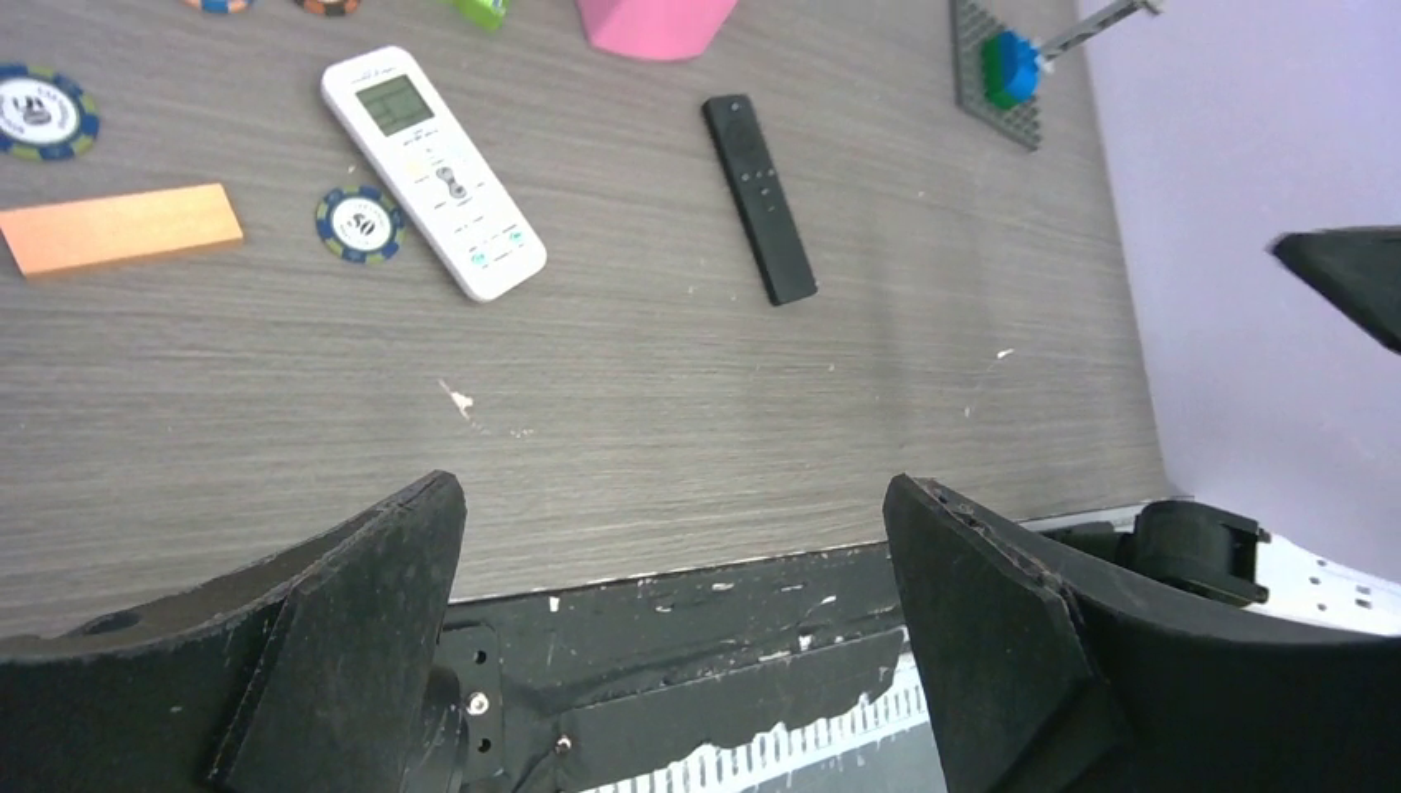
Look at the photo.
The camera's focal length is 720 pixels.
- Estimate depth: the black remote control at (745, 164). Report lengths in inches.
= 19.6
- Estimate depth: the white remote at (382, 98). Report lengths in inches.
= 13.7
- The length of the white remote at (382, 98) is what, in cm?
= 13.1
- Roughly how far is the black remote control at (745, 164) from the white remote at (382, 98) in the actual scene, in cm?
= 24.1
